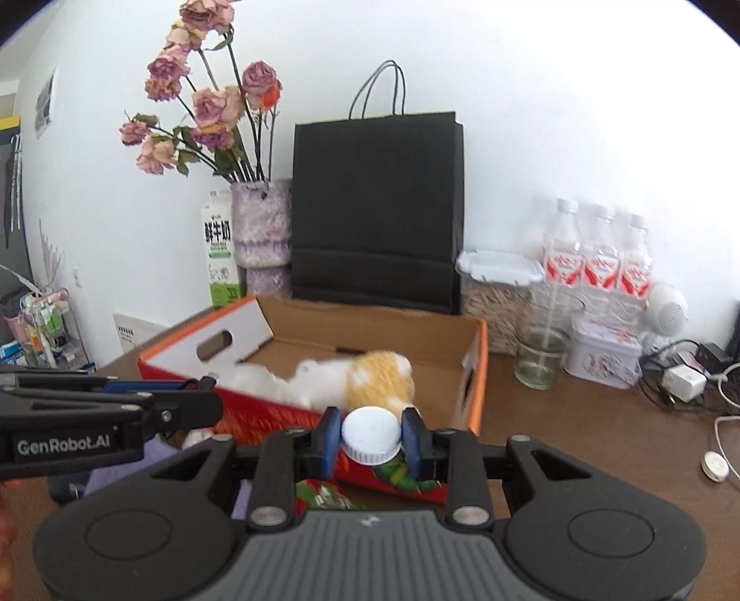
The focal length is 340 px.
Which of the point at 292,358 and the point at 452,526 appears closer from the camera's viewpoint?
the point at 452,526

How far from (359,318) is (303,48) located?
1.730 feet

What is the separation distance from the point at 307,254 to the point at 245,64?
1.522 feet

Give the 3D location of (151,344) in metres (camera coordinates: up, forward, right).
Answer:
(-0.017, 0.501, -0.378)

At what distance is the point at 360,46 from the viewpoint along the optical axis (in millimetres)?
441

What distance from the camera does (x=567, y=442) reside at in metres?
0.297

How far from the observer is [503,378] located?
1.348 ft

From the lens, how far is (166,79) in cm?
37.8

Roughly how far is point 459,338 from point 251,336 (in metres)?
0.283

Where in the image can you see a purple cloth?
[120,476]

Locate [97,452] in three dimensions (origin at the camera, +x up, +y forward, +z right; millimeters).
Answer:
(-34, 70, -78)

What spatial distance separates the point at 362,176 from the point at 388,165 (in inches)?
1.63

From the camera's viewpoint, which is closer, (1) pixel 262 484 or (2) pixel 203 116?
(1) pixel 262 484

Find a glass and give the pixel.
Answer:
(541,356)

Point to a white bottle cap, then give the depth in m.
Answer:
(370, 437), 0.129 m

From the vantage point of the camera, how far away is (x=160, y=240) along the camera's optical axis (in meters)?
0.802

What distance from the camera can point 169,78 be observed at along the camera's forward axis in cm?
38.0

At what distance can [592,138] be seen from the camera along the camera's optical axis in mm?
379

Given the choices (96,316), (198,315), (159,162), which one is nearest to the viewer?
(159,162)

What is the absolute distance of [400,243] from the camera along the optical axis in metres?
0.455
